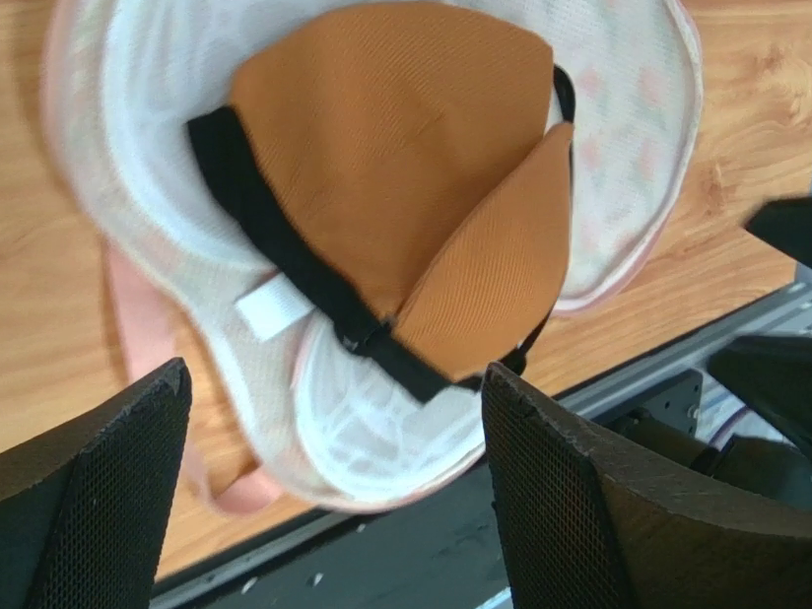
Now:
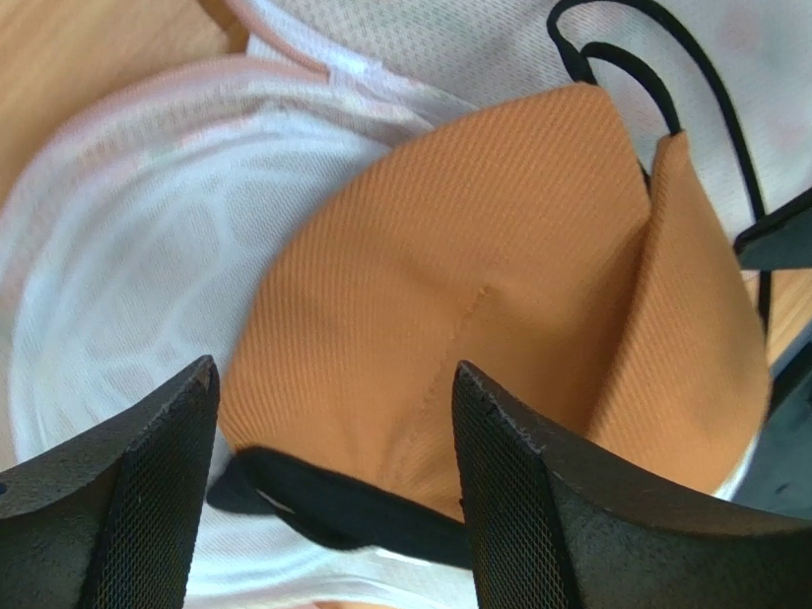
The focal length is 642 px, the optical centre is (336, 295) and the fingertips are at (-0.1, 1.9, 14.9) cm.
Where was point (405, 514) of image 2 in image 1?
[299, 246]
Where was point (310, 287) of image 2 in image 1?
[329, 51]
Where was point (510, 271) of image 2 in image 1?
[459, 114]
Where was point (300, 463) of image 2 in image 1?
[253, 156]
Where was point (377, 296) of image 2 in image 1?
[371, 81]
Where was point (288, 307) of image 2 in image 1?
[306, 55]
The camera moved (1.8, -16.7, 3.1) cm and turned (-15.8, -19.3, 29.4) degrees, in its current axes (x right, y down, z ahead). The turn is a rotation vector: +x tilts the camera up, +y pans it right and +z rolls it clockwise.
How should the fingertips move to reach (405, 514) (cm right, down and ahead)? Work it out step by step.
In image 1: (299, 246)
Lens distortion: small
Corrected for the turn = (299, 246) rotated by (15.8, 19.3, -29.4) degrees = (446, 31)
Disparity in y = 31 - 514 = -483 px
Pixels from centre = 31 - 295 = -264 px
Depth = (focal length × move down - pixels from centre × move ahead) / disparity = (642 × (-16.7) - (-264) × 3.1) / (-483) = (-10721.4 - (-818.4)) / (-483) = -9903 / (-483) = 20.5 cm
Right of the camera = (x - centre x) × depth / focal length = (405 - 336) × 20.5 / 642 = 2.2 cm
Down from the camera = (y - centre y) × depth / focal length = (514 - 295) × 20.5 / 642 = 7.0 cm
From the fingertips = (right, down, depth) - fingertips = (2.2, 7.0, 20.5) - (-0.1, 1.9, 14.9) = (2.3, 5.1, 5.6) cm
Between the fingers? no
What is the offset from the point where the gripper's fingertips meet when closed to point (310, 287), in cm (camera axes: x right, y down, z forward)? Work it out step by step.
In image 1: (329, 51)
Lens distortion: small
Corrected for the turn = (329, 51) rotated by (15.8, 19.3, -29.4) degrees = (364, -199)
Disparity in y = -199 - 287 = -486 px
Pixels from centre = -199 - 295 = -494 px
Depth = (focal length × move down - pixels from centre × move ahead) / disparity = (642 × (-16.7) - (-494) × 3.1) / (-486) = (-10721.4 - (-1531.4)) / (-486) = -9190 / (-486) = 18.9 cm
Right of the camera = (x - centre x) × depth / focal length = (310 - 336) × 18.9 / 642 = -0.8 cm
Down from the camera = (y - centre y) × depth / focal length = (287 - 295) × 18.9 / 642 = -0.2 cm
From the fingertips = (right, down, depth) - fingertips = (-0.8, -0.2, 18.9) - (-0.1, 1.9, 14.9) = (-0.7, -2.1, 4.0) cm
Between the fingers? no
